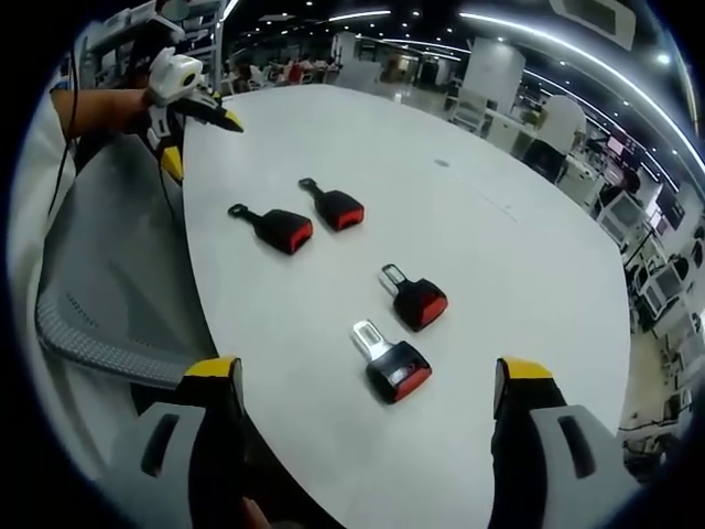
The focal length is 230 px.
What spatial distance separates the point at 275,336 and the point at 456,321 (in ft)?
0.743

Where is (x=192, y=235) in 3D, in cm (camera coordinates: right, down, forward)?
(-28.0, -5.0, 31.8)

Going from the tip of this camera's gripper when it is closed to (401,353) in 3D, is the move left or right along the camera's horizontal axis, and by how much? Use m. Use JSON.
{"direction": "right", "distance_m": 0.038}

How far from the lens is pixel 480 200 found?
0.552 m

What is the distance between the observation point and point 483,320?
294mm

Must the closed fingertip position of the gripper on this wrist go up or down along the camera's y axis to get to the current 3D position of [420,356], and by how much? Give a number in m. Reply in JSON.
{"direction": "down", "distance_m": 0.031}

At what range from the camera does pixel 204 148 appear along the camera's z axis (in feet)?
1.848

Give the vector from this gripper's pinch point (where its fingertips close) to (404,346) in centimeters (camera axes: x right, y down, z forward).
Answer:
(4.2, 2.2, 10.1)

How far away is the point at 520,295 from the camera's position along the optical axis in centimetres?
33.7

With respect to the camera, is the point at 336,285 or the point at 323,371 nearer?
the point at 323,371

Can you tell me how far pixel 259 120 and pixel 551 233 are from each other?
3.706 ft

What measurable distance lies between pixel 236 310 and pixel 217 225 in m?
0.179

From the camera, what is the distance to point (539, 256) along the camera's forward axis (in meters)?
0.434

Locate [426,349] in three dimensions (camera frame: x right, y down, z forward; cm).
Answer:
(7.9, 10.0, 25.4)

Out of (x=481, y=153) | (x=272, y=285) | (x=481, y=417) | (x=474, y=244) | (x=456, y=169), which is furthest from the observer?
(x=481, y=153)

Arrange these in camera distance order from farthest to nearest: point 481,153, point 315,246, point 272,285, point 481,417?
point 481,153, point 315,246, point 272,285, point 481,417

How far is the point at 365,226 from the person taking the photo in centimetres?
38.7

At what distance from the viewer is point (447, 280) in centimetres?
33.4

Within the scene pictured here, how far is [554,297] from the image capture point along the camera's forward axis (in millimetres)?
351

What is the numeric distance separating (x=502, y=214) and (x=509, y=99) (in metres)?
3.218

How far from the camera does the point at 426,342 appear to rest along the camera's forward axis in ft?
0.859

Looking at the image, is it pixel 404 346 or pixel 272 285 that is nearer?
pixel 404 346

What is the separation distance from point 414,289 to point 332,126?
723mm

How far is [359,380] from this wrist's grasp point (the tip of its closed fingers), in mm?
112

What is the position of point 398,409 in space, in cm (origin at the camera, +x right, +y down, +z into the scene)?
(4.0, 14.8, 20.4)

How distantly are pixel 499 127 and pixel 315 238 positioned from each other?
298.7cm

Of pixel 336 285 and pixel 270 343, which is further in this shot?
pixel 336 285
